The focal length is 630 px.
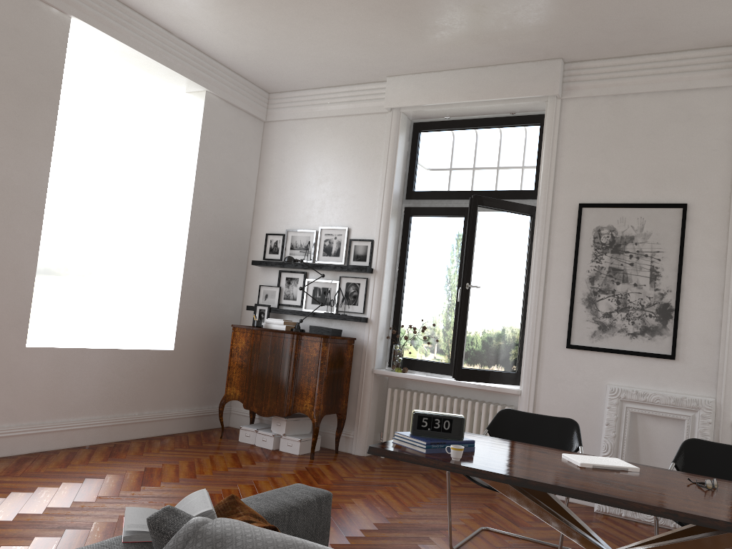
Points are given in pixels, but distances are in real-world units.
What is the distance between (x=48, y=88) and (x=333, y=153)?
2.96m

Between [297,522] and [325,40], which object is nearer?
[297,522]

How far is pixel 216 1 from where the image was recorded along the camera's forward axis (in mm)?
5485

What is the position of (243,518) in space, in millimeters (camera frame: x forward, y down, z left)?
(1952, 709, 378)

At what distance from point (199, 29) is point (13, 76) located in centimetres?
183

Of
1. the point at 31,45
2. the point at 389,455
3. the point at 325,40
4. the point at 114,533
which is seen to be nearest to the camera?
the point at 389,455

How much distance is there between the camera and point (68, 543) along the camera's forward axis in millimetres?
3439

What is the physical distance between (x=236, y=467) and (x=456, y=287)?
2802 millimetres

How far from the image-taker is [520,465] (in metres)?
3.09

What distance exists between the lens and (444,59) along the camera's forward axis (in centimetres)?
616

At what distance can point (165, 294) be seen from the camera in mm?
6737

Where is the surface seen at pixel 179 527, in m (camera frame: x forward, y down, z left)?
(1.70, 0.64, 0.50)

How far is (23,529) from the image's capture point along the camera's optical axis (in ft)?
11.7

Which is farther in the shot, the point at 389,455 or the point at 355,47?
the point at 355,47

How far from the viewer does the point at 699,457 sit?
12.7ft

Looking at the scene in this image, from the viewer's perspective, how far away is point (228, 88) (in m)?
6.98

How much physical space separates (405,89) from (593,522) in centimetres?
445

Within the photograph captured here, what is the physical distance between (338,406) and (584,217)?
300 cm

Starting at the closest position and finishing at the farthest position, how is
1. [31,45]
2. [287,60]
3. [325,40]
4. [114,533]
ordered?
[114,533]
[31,45]
[325,40]
[287,60]

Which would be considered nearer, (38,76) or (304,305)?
(38,76)

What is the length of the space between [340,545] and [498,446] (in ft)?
3.82

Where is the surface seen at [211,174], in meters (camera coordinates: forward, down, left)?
(6.92, -1.25, 1.68)

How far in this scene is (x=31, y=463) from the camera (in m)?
4.94
